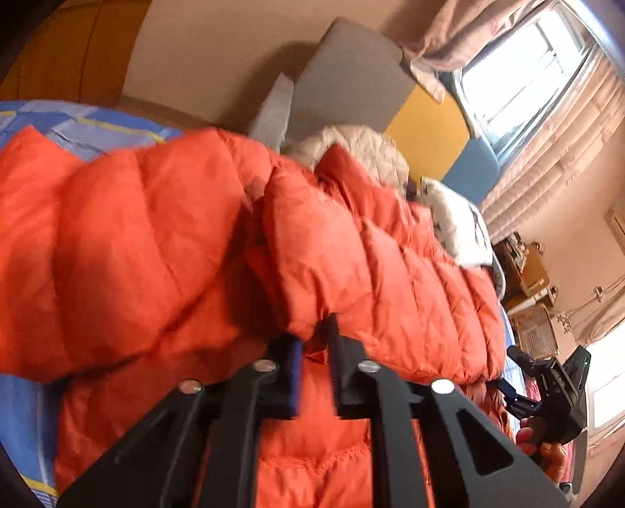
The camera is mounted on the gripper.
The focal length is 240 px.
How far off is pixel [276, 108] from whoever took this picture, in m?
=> 0.435
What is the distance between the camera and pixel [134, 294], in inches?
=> 3.5
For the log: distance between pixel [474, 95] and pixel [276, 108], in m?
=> 1.248
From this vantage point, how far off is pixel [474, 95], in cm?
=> 87.5
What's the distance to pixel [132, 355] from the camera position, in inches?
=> 3.2
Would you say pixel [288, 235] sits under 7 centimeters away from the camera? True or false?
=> False
